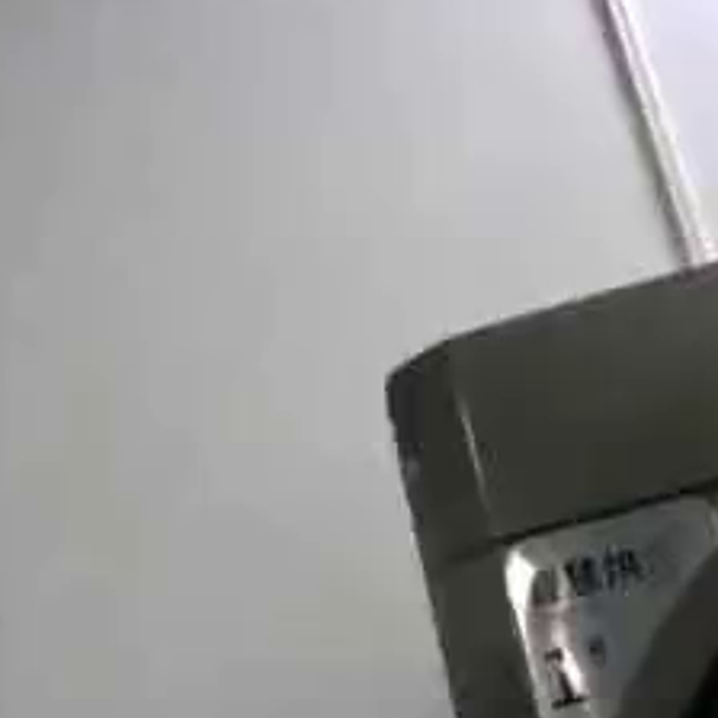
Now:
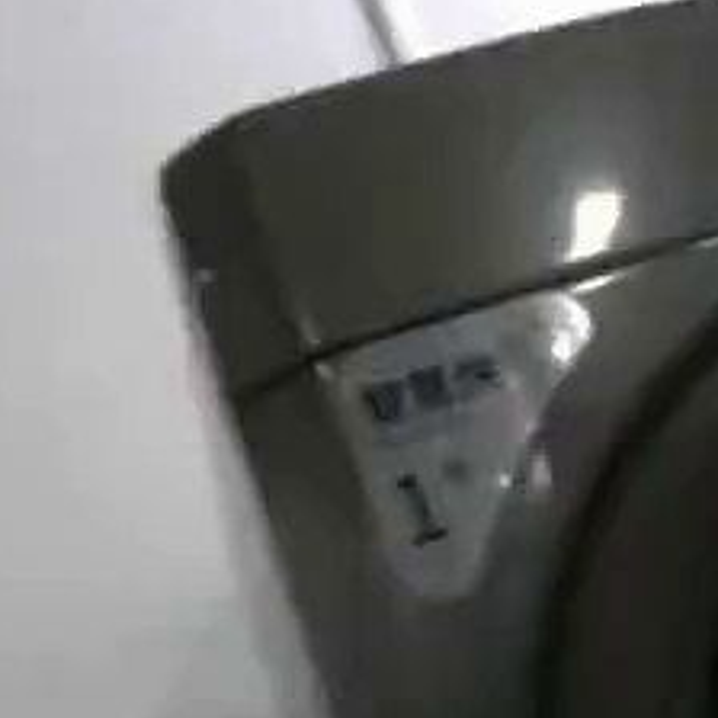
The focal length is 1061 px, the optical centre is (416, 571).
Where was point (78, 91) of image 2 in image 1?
[371, 205]
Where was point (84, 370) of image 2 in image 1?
[356, 454]
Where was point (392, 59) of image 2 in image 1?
[658, 167]
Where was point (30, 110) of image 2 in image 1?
[329, 223]
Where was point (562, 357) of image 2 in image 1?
[696, 556]
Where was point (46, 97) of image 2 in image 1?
[343, 211]
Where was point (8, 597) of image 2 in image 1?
[276, 651]
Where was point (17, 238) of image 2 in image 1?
[309, 336]
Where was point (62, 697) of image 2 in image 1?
out of view
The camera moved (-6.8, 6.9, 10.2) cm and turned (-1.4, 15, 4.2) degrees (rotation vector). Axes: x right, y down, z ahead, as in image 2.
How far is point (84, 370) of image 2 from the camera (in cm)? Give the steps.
In image 1: (356, 454)
Lens distortion: small
Corrected for the turn = (356, 454) rotated by (1.4, -15, -4.2) degrees = (56, 436)
Shift in y = 436 - 370 = 66 px
Pixels from centre = 436 - 571 = -135 px
Depth = (focal length * move down - pixels from centre * move ahead) / shift = (1061 * 6.9 - (-135) * 10.2) / 66 = (7320.9 - (-1377)) / 66 = 8697.9 / 66 = 131.8 cm
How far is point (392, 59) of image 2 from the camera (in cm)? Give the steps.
In image 1: (658, 167)
Lens distortion: small
Corrected for the turn = (658, 167) rotated by (1.4, -15, -4.2) degrees = (347, 139)
Shift in y = 139 - 59 = 80 px
Pixels from centre = 139 - 571 = -432 px
Depth = (focal length * move down - pixels from centre * move ahead) / shift = (1061 * 6.9 - (-432) * 10.2) / 80 = (7320.9 - (-4406.4)) / 80 = 11727.3 / 80 = 146.6 cm
